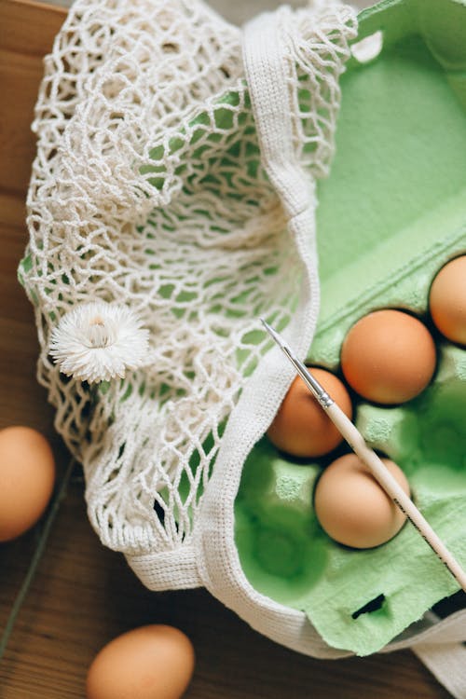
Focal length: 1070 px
Teleop here, how wide is the white daisy flower so I can set the jaws in meters?
0.04 meters.

What's the brown egg @ [389, 357]'s width in meters?
0.04 meters.

Please give distance of the brown egg @ [389, 357] from the white daisy flower @ [99, 342]. Use meters.
0.13 meters.

Depth estimate for the brown egg @ [389, 357], please. Use meters.
0.49 meters.

